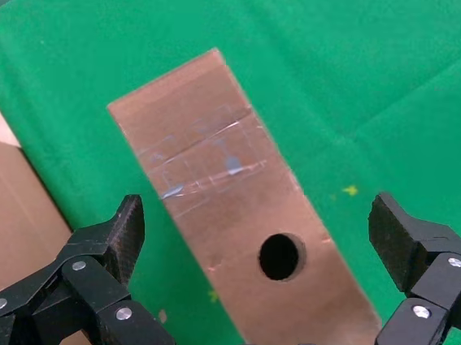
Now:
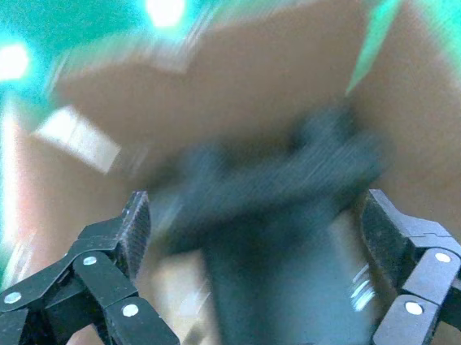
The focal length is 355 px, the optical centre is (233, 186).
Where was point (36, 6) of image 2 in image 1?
out of view
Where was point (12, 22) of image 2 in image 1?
out of view
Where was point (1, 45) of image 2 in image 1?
out of view
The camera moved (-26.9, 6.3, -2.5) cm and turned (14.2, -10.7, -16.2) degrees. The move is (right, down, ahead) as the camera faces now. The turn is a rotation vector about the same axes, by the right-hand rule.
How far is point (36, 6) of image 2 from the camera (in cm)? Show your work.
Same point in image 1: out of view, so can't triangulate
Depth by eye ≈ 49.2 cm
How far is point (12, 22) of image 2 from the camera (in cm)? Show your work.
Same point in image 1: out of view, so can't triangulate
Depth by eye ≈ 48.9 cm
